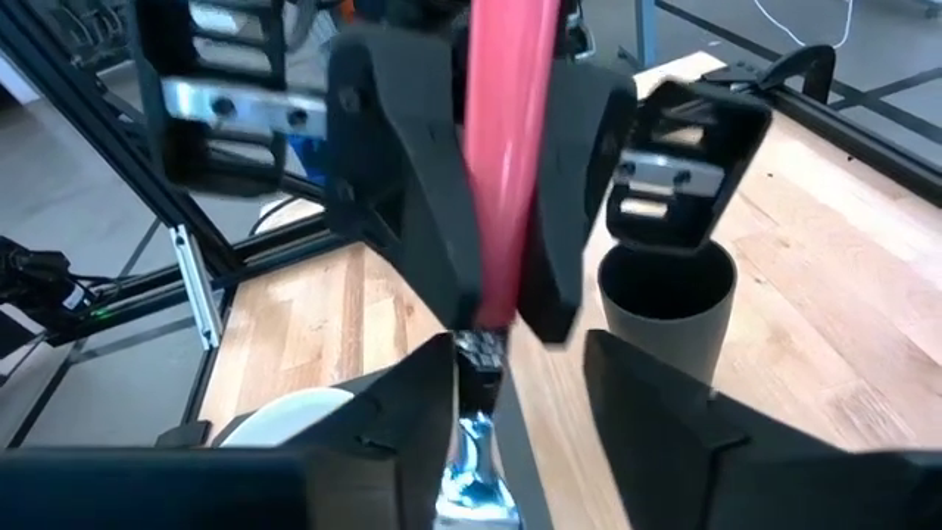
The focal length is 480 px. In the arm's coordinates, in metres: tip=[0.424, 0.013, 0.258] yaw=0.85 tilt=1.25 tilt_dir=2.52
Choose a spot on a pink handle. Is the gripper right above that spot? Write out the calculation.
Pink handle: pixel (495, 273)
Spot straight below the gripper: (518, 349)
Offset right in the image ≈ 0.001 m
Offset up in the image ≈ 0.000 m
Image right, in the arm's axes = (cos(yaw), sin(yaw)) = (cos(0.85), sin(0.85)) = (0.660, 0.751)
Image up, in the arm's axes = (-sin(yaw), cos(yaw)) = (-0.751, 0.660)
Move = offset right × image right + offset up × image up = 0.001 × (0.660, 0.751) + 0.000 × (-0.751, 0.660) = (0.001, 0.001) m
New position = tip + move = (0.424, 0.013) + (0.001, 0.001) = (0.425, 0.014) m
Distance to move = √(0.001² + 0.001²) = 0.001 m
Lined up (within 0.02 m)? 0.001 < 0.02, so yes
